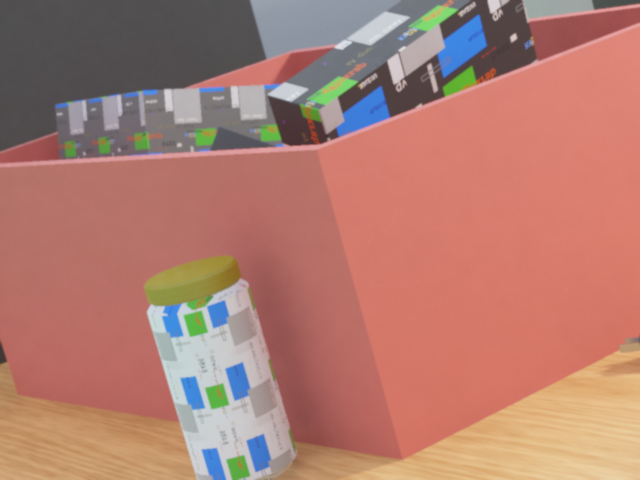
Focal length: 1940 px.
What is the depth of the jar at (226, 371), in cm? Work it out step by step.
True size ≈ 7.1 cm
Endpoints: (170, 388), (269, 359)
Size in pixels = √((269 − 170)² + (388 − 359)²) = 103 px
Depth = focal length × true size ÷ size in pixels = 1940 × 7.1 ÷ 103 = 133.7 cm
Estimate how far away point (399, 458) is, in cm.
131.5
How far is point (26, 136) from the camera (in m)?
1.970
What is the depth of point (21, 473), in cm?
154.0
